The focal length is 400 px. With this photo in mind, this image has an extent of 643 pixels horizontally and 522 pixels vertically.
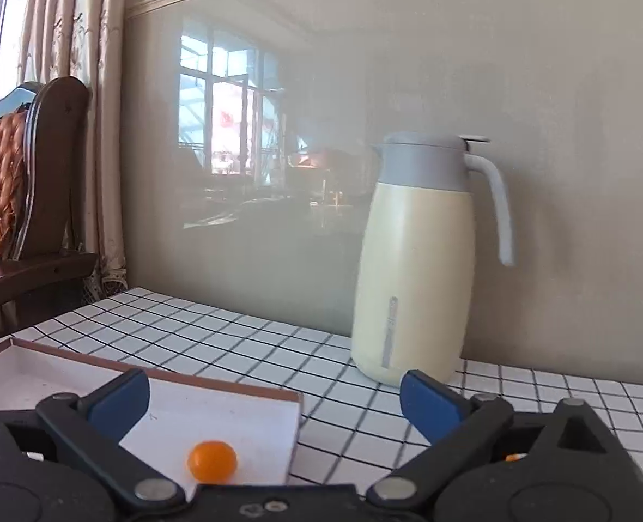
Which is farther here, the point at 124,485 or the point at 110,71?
the point at 110,71

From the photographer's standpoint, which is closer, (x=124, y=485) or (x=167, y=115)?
(x=124, y=485)

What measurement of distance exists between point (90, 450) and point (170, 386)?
0.311m

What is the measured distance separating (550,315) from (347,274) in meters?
0.298

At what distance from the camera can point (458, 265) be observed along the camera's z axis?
409mm

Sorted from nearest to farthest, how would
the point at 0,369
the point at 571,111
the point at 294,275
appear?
the point at 0,369, the point at 571,111, the point at 294,275

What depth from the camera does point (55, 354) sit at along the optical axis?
351mm

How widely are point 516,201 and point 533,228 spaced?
4.0cm

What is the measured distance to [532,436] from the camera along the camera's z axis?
79mm

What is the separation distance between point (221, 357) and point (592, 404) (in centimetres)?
46.5

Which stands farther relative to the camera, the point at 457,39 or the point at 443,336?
the point at 457,39

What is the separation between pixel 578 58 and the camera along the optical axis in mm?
412

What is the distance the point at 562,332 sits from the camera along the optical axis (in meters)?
0.484

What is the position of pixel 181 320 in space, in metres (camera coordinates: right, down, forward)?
(-0.206, 0.088, 0.572)

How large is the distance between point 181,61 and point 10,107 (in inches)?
17.01

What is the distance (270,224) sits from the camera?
2.039 feet

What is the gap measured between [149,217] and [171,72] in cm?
27.4

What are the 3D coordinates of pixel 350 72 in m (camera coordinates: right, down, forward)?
(0.045, -0.267, 0.532)

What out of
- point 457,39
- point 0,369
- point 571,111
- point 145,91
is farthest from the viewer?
point 145,91

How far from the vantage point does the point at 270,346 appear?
51.5 centimetres

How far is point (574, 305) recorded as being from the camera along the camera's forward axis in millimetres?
473

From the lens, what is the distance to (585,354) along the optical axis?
18.63 inches

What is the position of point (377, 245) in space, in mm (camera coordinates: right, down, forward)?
(60, -17, 428)
